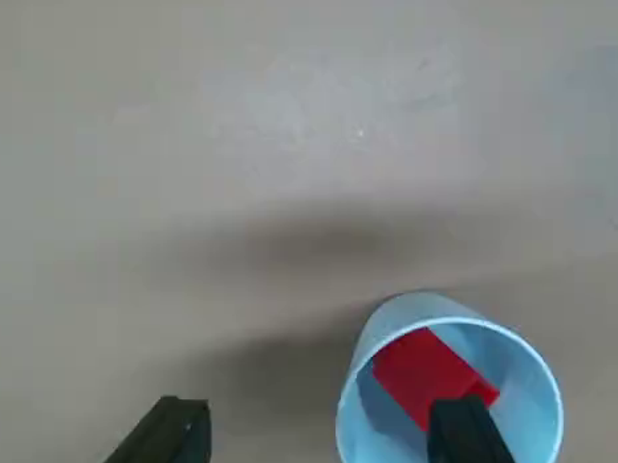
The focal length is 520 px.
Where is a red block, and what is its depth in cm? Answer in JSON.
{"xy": [418, 369], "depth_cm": 20.2}
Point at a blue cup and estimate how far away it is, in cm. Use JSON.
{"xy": [379, 439], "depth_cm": 20.7}
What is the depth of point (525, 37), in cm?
23.4
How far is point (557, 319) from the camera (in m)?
0.252
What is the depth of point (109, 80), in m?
0.230
